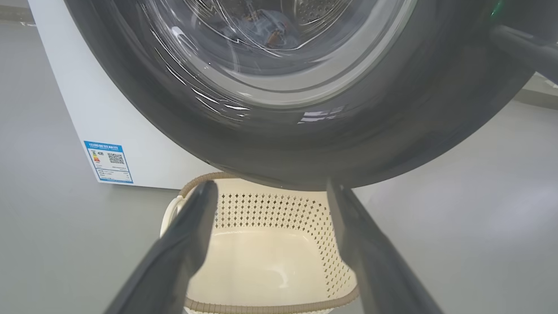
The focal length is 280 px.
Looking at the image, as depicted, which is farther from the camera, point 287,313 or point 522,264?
point 522,264

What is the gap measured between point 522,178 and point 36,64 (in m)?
1.490

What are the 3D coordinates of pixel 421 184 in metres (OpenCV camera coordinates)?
(0.367, 0.073, 0.705)

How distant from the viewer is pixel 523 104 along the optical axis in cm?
120.8

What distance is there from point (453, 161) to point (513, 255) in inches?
11.46

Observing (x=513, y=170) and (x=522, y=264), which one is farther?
(x=513, y=170)

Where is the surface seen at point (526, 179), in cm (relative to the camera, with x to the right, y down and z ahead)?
(73.6, 6.9, 79.1)

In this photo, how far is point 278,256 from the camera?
0.518 metres

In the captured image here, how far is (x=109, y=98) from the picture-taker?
0.391 metres

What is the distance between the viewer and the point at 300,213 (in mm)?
525

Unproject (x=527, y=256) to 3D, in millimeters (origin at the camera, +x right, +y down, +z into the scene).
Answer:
(546, 220, 592)

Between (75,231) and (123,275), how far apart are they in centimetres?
13.1

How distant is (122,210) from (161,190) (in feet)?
0.259

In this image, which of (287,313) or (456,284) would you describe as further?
(456,284)

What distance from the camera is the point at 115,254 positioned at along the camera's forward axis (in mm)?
469

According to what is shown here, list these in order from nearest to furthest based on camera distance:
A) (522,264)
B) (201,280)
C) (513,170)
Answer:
(201,280) < (522,264) < (513,170)

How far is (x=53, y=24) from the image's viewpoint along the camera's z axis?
0.309m

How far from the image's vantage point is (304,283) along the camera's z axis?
48.9cm

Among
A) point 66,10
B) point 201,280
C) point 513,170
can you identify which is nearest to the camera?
point 66,10

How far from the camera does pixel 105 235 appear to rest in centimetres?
49.0

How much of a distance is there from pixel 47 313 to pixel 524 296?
82.2 centimetres

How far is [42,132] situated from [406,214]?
87.2 cm

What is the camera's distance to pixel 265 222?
537mm
